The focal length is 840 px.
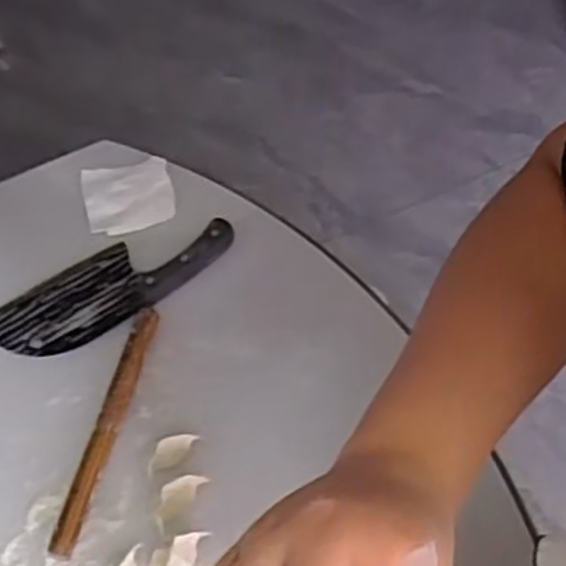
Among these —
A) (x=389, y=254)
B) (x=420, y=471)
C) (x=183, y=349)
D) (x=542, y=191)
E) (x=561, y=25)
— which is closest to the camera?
(x=420, y=471)

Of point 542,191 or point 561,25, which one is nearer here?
point 542,191

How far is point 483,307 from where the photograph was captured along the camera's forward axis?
1.344 feet

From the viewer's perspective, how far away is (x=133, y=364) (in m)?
0.786

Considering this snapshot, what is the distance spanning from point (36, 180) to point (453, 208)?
3.836 ft

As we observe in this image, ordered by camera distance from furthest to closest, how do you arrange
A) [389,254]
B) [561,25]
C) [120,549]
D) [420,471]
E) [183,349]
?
[561,25] > [389,254] > [183,349] > [120,549] > [420,471]

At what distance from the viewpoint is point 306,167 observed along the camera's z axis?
195.4cm

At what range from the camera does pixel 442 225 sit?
1.878m

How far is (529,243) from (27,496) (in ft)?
1.657

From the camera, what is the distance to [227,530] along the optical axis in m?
0.715

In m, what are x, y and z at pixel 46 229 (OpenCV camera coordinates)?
(-0.247, -0.057, 0.894)

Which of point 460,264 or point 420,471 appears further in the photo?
point 460,264

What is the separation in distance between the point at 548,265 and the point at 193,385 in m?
0.453

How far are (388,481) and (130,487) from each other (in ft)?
1.517

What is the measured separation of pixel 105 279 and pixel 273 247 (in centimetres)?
17.4

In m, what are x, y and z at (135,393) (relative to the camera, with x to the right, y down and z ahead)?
(-0.133, 0.101, 0.777)

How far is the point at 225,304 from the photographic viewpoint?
83.6 centimetres

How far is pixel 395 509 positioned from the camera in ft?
0.961

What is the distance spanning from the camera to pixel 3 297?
85.1 centimetres

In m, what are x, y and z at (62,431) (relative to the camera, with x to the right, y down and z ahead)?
(-0.196, 0.132, 0.765)

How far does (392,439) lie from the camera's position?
36.1 centimetres

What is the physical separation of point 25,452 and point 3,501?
0.045 meters

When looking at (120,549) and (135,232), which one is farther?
(135,232)
